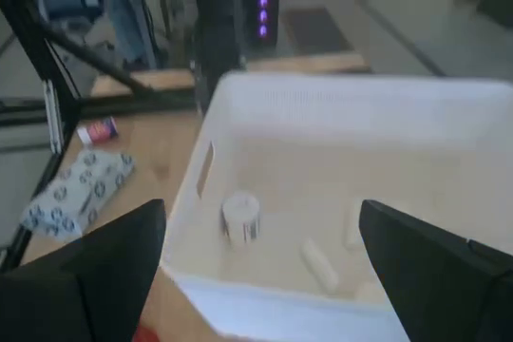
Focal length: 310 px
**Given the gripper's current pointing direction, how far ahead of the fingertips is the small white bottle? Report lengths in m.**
Approx. 0.272 m

